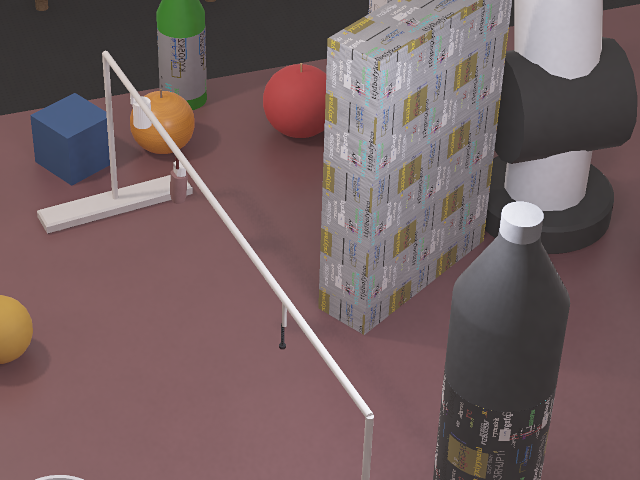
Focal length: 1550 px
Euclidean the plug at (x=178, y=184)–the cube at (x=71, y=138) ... 0.26 m
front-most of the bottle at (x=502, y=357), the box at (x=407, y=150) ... the bottle
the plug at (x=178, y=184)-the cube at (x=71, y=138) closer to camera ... the plug
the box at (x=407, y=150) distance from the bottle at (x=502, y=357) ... 0.30 m
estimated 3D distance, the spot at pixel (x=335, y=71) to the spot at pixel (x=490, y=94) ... 0.20 m
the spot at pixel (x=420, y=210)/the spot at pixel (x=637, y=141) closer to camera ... the spot at pixel (x=420, y=210)
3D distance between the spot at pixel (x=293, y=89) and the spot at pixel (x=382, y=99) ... 0.38 m
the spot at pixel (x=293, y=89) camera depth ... 1.67 m
